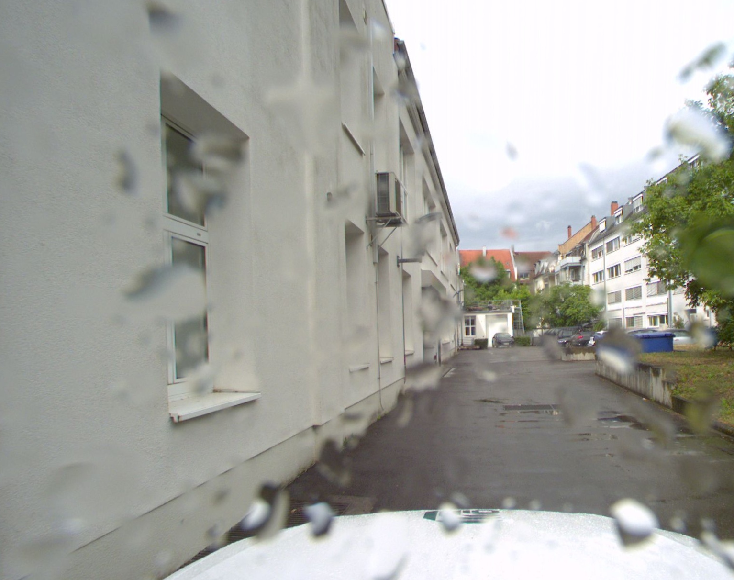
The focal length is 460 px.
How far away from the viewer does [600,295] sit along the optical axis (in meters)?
55.1

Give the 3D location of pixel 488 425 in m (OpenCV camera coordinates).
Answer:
(2.08, 2.30, 7.65)

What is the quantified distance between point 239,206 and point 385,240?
565 cm

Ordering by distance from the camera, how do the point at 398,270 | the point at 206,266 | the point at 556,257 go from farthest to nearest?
the point at 556,257 > the point at 398,270 > the point at 206,266

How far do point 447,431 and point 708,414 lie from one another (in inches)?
176

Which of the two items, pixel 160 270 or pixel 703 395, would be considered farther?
pixel 703 395

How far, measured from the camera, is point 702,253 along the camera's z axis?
9.24 metres

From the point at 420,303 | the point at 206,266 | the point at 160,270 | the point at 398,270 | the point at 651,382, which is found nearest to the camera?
the point at 160,270

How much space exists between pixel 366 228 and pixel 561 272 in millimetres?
67971

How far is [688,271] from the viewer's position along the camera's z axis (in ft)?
33.0

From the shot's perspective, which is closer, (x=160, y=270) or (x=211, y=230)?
(x=160, y=270)

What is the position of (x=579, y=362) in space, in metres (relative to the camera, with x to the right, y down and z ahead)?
(9.69, 3.22, 19.69)

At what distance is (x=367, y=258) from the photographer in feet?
27.9

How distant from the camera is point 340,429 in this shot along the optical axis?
6.28 meters

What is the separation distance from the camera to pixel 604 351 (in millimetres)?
14175

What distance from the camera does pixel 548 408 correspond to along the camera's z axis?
9.04 m

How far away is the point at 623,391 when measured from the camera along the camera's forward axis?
1060cm

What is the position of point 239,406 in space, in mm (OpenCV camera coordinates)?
(-1044, 972, 4085)

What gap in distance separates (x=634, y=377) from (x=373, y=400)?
6567 millimetres

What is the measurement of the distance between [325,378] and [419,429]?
2542mm

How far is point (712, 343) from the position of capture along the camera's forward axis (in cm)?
1238

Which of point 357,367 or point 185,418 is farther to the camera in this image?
point 357,367

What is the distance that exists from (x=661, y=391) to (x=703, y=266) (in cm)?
310
